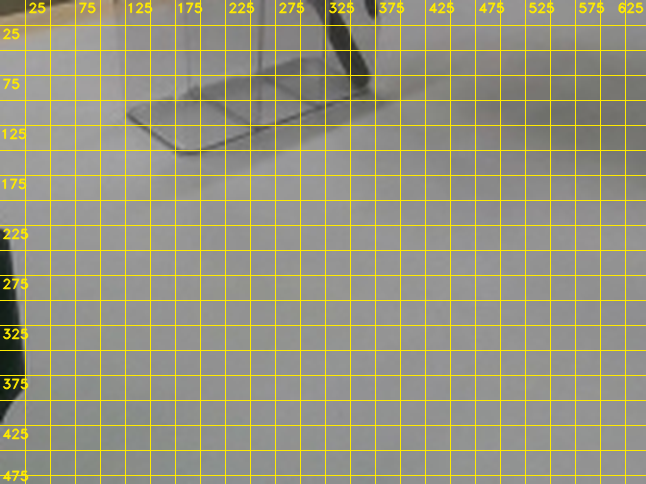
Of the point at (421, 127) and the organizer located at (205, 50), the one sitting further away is the point at (421, 127).
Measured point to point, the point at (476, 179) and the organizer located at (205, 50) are one hundred thirty-four millimetres apart.
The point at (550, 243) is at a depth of two hundred eighty-seven millimetres.
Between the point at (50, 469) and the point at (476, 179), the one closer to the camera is the point at (50, 469).
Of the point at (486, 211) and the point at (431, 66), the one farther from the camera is the point at (431, 66).
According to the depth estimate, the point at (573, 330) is two hundred forty-seven millimetres from the camera.
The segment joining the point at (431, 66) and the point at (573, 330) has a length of two hundred twenty-three millimetres.
